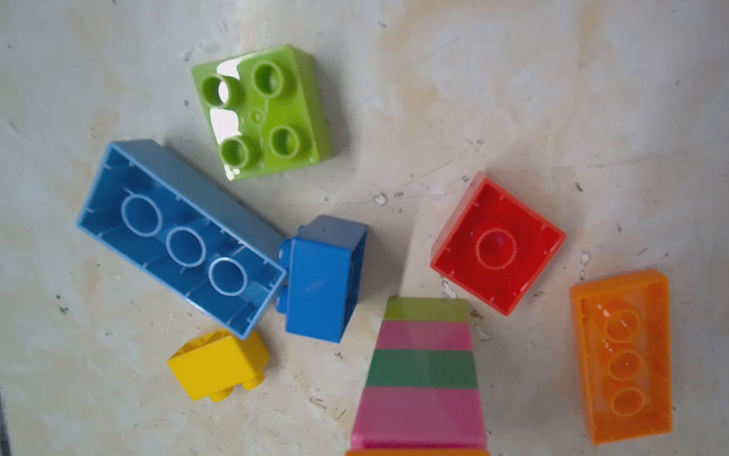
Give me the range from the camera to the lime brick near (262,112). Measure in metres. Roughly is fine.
Roughly 0.14 metres
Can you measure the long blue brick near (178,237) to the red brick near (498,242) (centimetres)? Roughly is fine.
Roughly 11 centimetres
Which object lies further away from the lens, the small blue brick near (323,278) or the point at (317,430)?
The point at (317,430)
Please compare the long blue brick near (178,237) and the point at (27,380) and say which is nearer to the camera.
The long blue brick near (178,237)
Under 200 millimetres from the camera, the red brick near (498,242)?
Yes
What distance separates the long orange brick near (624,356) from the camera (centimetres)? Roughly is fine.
Roughly 14 centimetres
